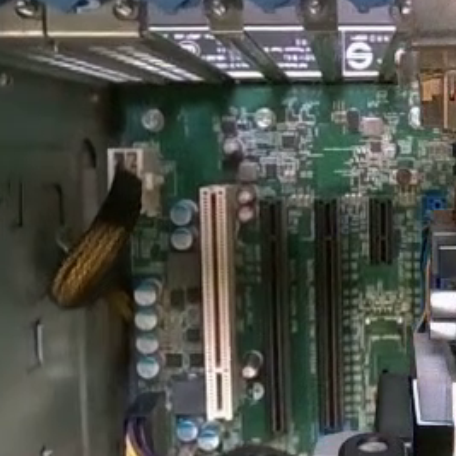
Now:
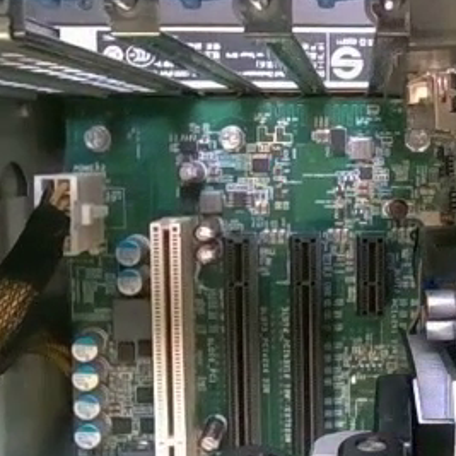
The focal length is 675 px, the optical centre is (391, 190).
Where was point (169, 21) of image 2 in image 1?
[251, 22]
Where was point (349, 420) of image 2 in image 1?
[364, 355]
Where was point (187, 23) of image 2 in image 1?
[263, 23]
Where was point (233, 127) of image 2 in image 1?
[265, 109]
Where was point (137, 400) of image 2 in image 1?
[187, 339]
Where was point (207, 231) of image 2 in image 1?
[247, 195]
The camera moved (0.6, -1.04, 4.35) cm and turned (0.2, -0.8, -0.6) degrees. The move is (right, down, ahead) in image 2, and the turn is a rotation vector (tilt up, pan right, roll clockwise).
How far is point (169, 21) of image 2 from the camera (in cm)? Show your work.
Match in image 1: (251, 22)
Lens distortion: small
With the camera's turn undone = (251, 22) rotated by (-0.2, 0.8, 0.6) degrees = (263, 24)
Disparity in x = 263 − 169 = 94 px
Pixels from centre = 263 − 391 = -128 px
Depth = (focal length × move right − pixels from centre × move ahead) / disparity = (675 × 0.6 − (-128) × 4.35) / 94 = (405 − (-556.8)) / 94 = 961.8 / 94 = 10.2 cm
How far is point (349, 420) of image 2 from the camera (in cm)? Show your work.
Match in image 1: (364, 355)
Lens distortion: small
With the camera's turn undone = (364, 355) rotated by (-0.2, 0.8, 0.6) degrees = (372, 357)
Disparity in y = 357 − 420 = -63 px
Pixels from centre = 357 − 190 = 167 px
Depth = (focal length × move down − pixels from centre × move ahead) / disparity = (675 × (-1.04) − 167 × 4.35) / (-63) = (-702 − 726.45) / (-63) = -1428.45 / (-63) = 22.7 cm
